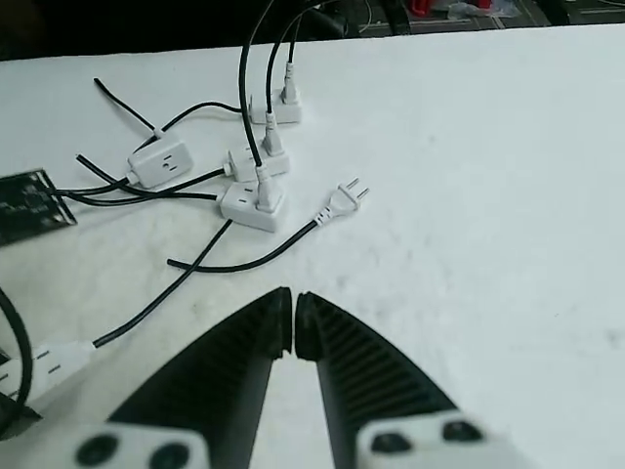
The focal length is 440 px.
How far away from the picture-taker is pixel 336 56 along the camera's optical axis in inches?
17.95

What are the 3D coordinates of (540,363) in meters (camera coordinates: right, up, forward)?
(0.136, -0.081, 0.278)

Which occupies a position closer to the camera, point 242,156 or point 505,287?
point 505,287

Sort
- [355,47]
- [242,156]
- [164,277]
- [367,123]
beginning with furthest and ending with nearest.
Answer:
1. [355,47]
2. [367,123]
3. [242,156]
4. [164,277]

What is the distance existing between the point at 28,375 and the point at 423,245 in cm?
25.4

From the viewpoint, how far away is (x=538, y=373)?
27.5cm

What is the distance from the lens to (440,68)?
17.29 inches

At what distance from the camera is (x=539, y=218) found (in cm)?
33.8

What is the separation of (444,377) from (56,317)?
10.34 inches

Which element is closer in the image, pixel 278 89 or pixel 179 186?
pixel 179 186

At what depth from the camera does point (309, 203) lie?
1.156 ft

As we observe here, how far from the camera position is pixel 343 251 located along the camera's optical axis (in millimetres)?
327

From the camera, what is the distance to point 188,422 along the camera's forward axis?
0.08 metres

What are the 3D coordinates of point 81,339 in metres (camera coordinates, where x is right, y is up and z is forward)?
(-0.161, -0.069, 0.294)

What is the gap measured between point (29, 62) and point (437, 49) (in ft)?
1.41

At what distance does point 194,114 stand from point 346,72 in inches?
6.06

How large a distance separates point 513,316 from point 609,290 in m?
0.07

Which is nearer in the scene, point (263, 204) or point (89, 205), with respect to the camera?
point (263, 204)

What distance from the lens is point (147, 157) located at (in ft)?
1.15

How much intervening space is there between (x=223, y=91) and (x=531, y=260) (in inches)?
12.40

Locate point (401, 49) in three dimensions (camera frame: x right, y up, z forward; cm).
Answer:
(8.1, 19.3, 45.9)

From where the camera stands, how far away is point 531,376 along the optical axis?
274 mm

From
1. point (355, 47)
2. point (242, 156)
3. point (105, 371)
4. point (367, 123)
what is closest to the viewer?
point (105, 371)
